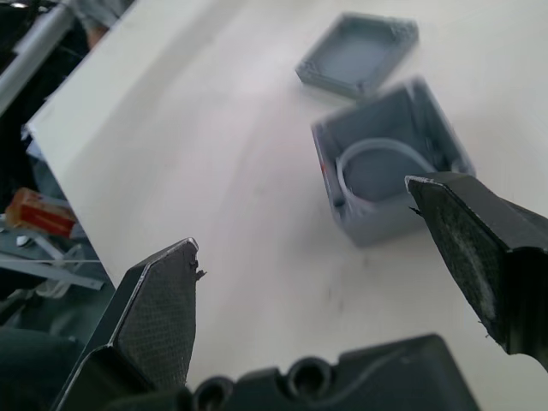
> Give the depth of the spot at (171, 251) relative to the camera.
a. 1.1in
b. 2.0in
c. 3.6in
c
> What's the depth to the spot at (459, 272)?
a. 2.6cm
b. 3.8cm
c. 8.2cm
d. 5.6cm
c
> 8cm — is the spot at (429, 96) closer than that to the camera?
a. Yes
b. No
b
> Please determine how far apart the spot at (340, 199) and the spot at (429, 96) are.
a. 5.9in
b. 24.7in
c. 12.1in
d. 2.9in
d
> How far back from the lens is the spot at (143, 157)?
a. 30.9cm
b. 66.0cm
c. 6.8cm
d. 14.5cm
a
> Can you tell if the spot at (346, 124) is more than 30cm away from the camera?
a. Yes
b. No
b
